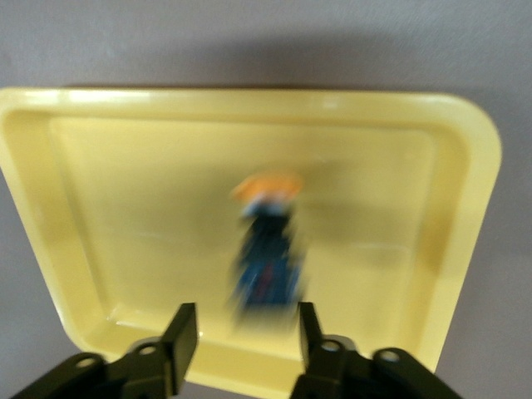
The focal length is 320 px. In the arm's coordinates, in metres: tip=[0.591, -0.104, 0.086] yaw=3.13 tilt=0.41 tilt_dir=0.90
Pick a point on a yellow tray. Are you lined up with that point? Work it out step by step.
Yellow tray: pixel (122, 176)
Going straight down, the gripper lands at: (258, 290)
Offset right in the image ≈ -0.128 m
Offset up in the image ≈ 0.035 m
Image right, in the arm's axes = (cos(yaw), sin(yaw)) = (cos(3.13), sin(3.13)) = (-1.000, 0.012)
Image up, in the arm's axes = (-sin(yaw), cos(yaw)) = (-0.012, -1.000)
Move = offset right · image right + offset up · image up = -0.128 · (-1.000, 0.012) + 0.035 · (-0.012, -1.000) = (0.128, -0.037) m
Target = tip + move = (0.591, -0.104) + (0.128, -0.037) = (0.719, -0.141) m
Distance to move = √(0.128² + (-0.037)²) = 0.133 m
Lined up (within 0.02 m)? 0.133 ≥ 0.02, so no
